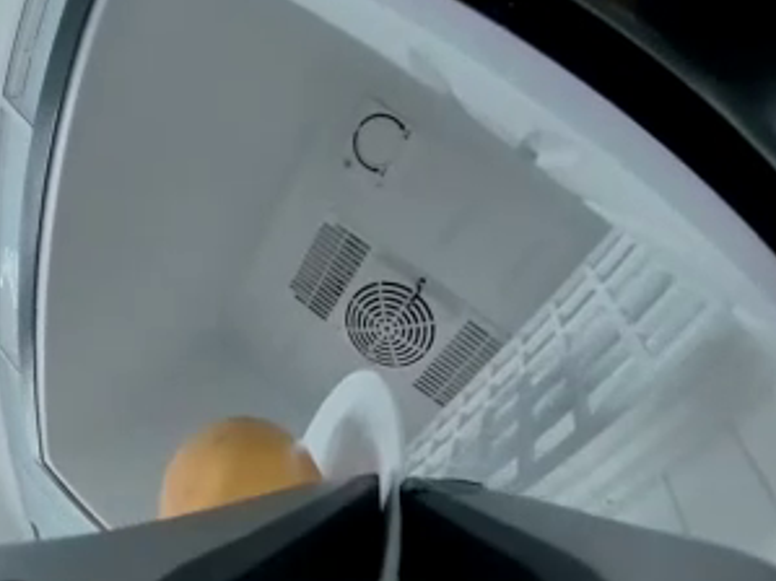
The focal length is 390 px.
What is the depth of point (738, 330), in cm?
10.6
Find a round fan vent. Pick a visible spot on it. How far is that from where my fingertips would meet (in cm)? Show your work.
Where the fingertips would meet: at (362, 464), depth ≈ 10.7 cm
Round fan vent: at (388, 317), depth ≈ 32.6 cm
Ahead = object depth − fingertip depth = 32.6 − 10.7 = 21.9 cm
Right of the fingertips ≈ 0.8 cm
Down from the fingertips ≈ -2.2 cm
Total distance = √(ahead² + right² + down²) = √(21.9² + 0.8² + (-2.2)²) = 22.0 cm
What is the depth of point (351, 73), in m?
0.27
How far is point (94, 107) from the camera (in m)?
0.12
